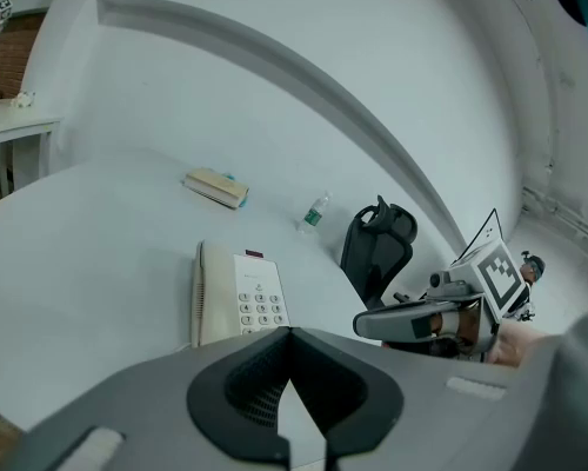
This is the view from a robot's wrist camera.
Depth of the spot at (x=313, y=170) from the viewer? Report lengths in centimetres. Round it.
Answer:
109 centimetres
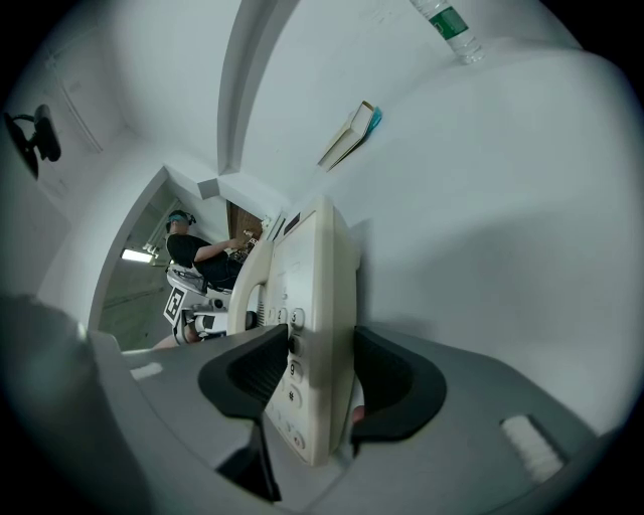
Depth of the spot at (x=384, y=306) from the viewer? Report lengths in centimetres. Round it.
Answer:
11 centimetres
